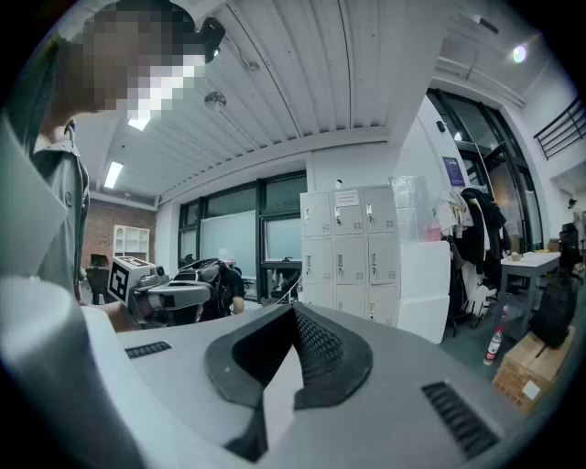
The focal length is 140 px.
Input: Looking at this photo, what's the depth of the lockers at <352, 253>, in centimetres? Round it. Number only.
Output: 117
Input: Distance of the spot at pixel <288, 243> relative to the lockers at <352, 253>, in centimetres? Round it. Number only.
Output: 125
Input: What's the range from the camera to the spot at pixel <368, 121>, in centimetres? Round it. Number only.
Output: 144
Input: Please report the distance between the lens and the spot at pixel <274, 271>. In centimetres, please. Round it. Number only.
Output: 235
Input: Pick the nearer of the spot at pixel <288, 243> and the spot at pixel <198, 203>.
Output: spot at pixel <288, 243>
